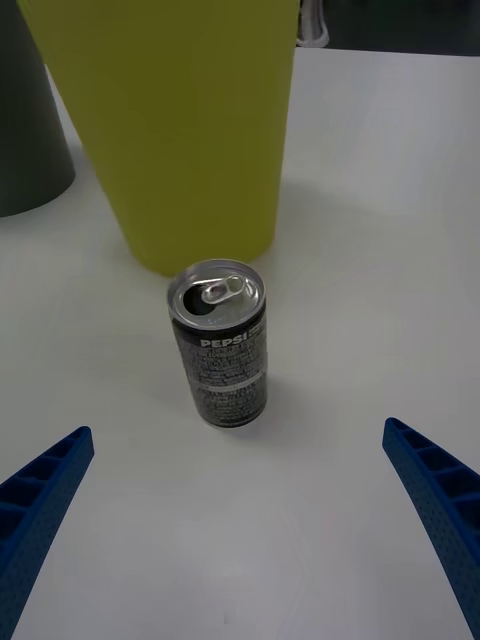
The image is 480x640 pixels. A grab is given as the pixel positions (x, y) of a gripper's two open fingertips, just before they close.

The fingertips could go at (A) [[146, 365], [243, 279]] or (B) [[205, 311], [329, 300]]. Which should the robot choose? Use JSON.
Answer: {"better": "A", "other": "finger_hits_object"}

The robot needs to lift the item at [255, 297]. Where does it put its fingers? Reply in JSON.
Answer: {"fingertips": [[154, 335], [282, 321]]}

